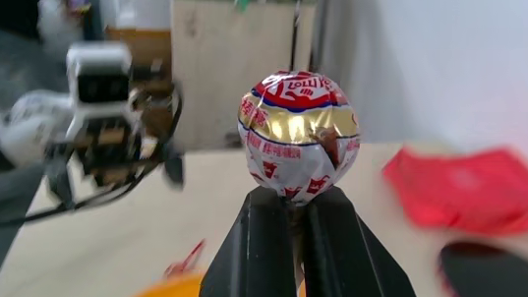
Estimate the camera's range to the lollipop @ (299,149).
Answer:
Approximately 75 millimetres
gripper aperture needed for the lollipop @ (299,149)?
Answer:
Approximately 25 millimetres
